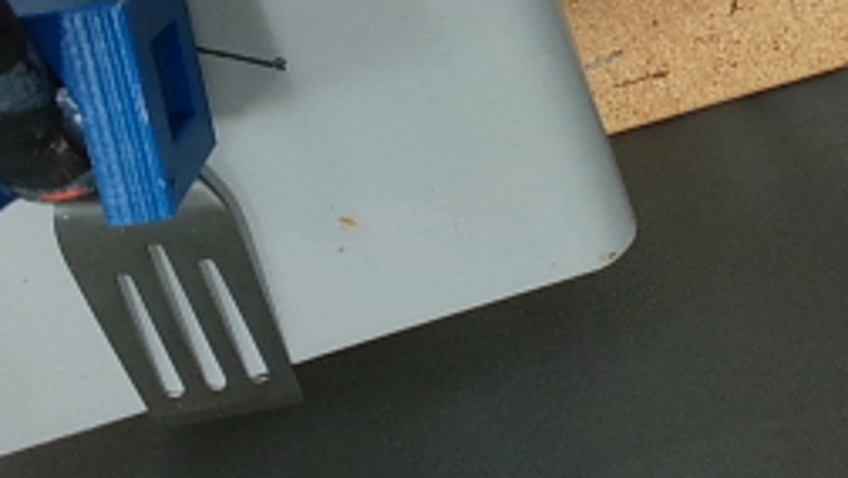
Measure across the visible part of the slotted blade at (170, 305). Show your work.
True size ~ 4.2 cm
Edge pixels: (107, 331), (254, 273)
Size in the image = sqrt((254 - 107)**2 + (331 - 273)**2) = 158 px
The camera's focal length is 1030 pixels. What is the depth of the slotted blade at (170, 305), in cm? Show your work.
Distance = focal length * true size / size in the image = 1030 * 4.2 / 158 = 27.4 cm
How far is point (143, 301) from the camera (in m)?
0.258
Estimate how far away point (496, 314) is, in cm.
47.6
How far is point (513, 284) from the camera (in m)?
0.266
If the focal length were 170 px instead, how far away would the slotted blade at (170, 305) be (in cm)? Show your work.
Distance = focal length * true size / size in the image = 170 * 4.2 / 158 = 4.5 cm
